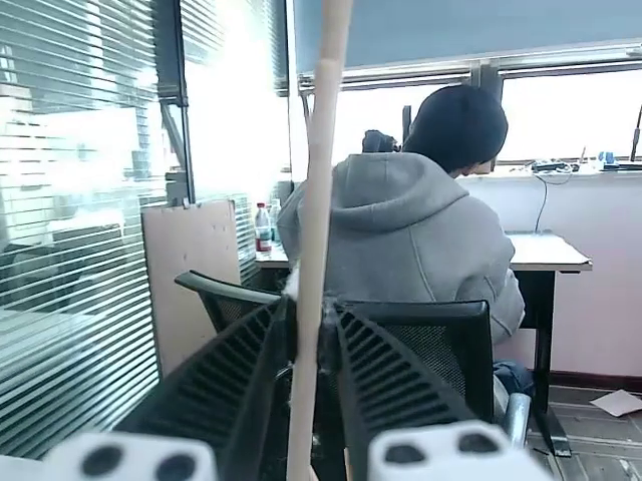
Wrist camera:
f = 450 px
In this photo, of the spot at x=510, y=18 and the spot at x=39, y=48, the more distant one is the spot at x=510, y=18.
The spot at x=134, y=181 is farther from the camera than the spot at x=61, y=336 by 21.5 centimetres.
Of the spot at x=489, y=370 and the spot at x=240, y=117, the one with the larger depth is the spot at x=240, y=117.
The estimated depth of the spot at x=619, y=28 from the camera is 175.5 centimetres.
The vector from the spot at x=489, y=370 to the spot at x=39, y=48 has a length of 100.4 centimetres.
